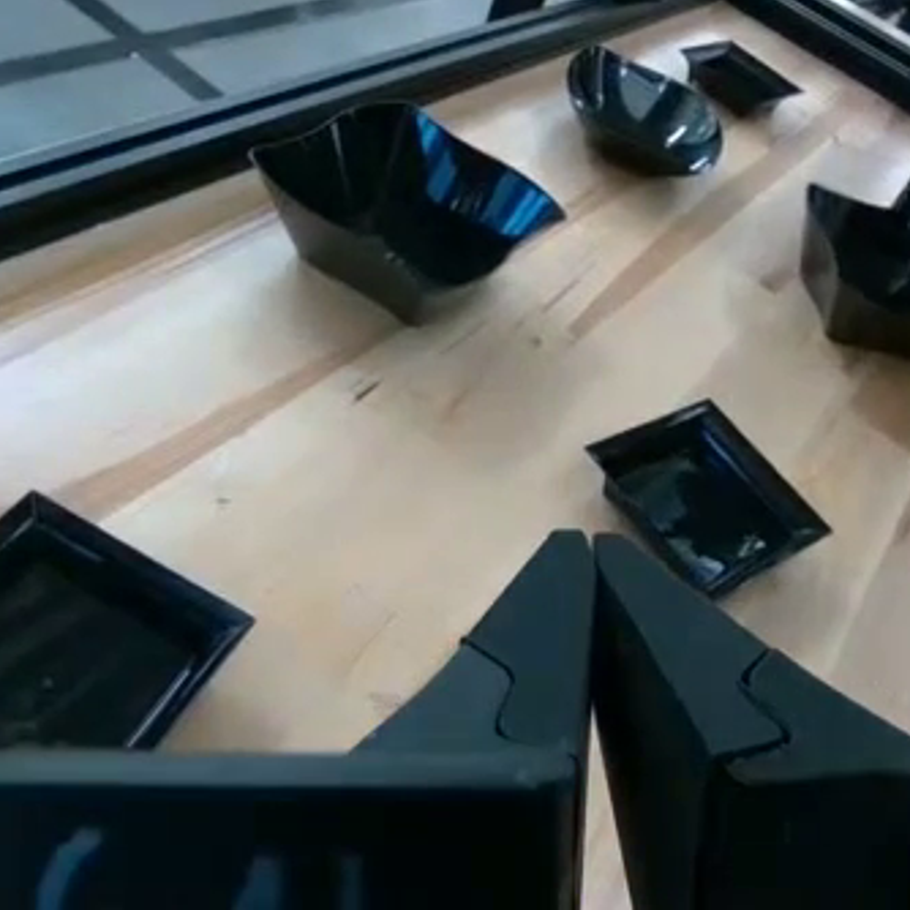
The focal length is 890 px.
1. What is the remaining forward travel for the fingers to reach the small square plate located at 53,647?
2.7 inches forward.
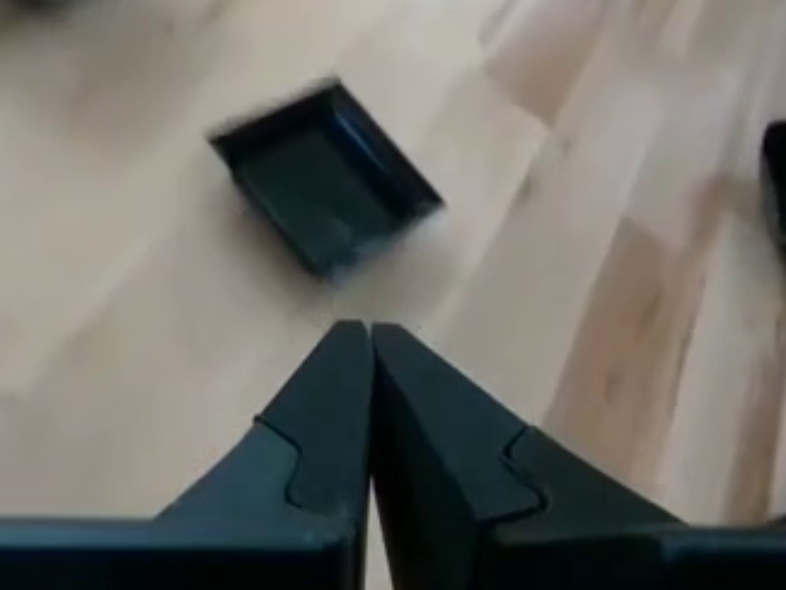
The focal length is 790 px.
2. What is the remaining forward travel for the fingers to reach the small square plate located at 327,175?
6.6 inches forward.
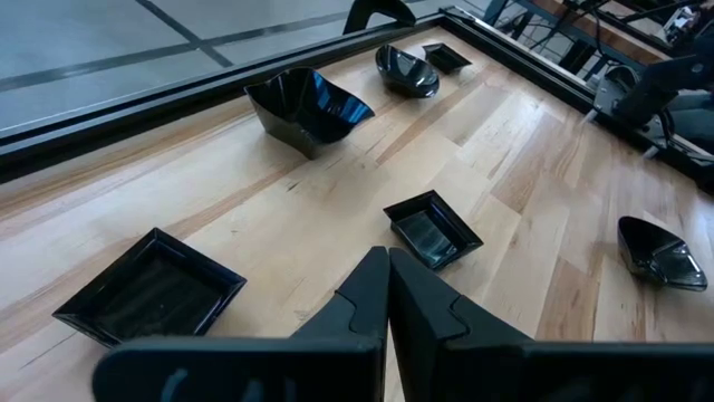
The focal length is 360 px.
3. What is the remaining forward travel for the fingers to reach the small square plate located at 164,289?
2.7 inches forward.
